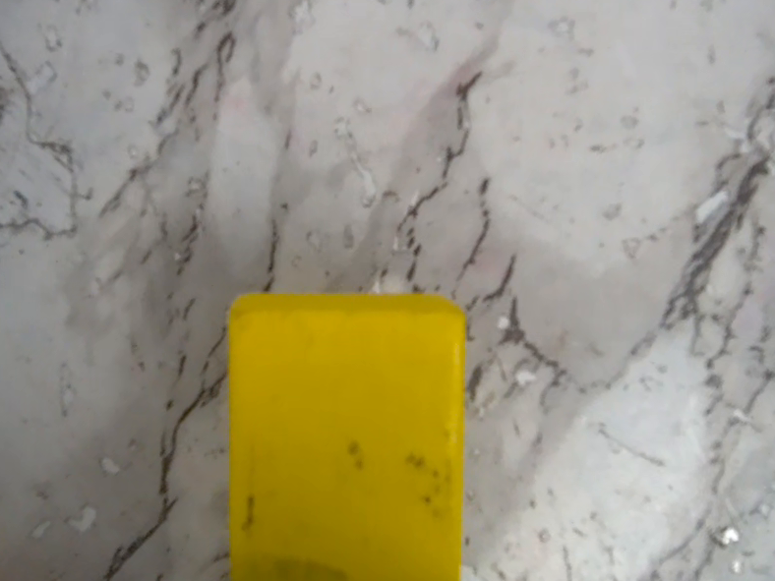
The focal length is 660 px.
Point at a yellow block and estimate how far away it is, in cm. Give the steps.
Position in the image: (342, 368)
Opposite edges: (232, 557), (459, 557)
Size in pixels = 459 - 232 = 227 px
Real size ≈ 2.7 cm
Distance from the camera = focal length · real size / size in pixels = 660 · 2.7 / 227 = 7.9 cm
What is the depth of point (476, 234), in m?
0.12
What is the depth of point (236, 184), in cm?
11.6
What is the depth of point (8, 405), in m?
0.12
